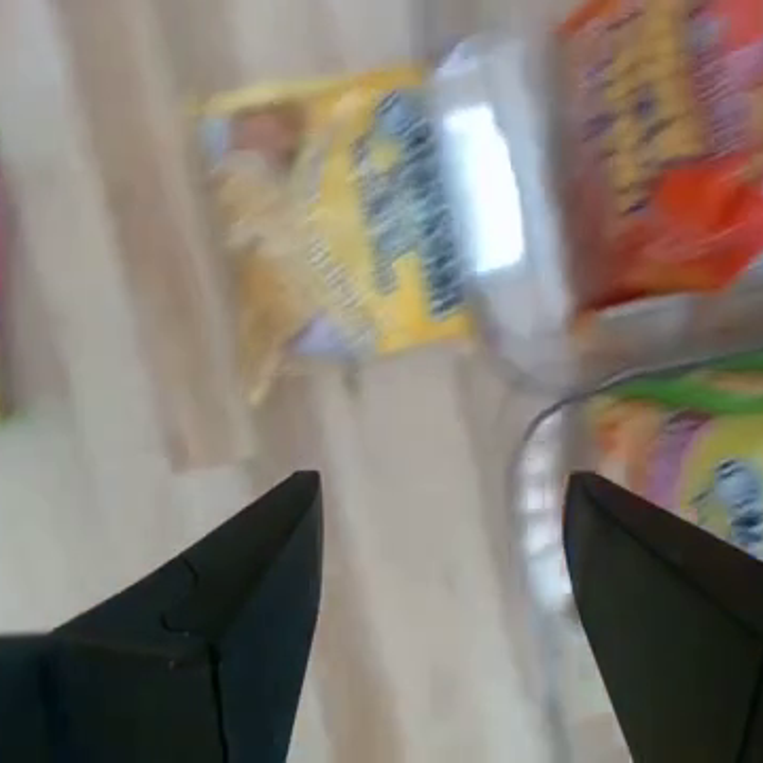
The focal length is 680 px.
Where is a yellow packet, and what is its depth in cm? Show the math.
Position in the image: (321, 147)
Opposite edges: (309, 83), (357, 354)
Apparent size = sqrt((357 - 309)^2 + (354 - 83)^2) = 275 px
Actual size: about 12.4 cm
Depth = focal length * actual size / apparent size = 680 * 12.4 / 275 = 30.7 cm
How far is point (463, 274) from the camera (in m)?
0.31
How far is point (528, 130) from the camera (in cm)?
33.2
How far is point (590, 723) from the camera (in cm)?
38.6
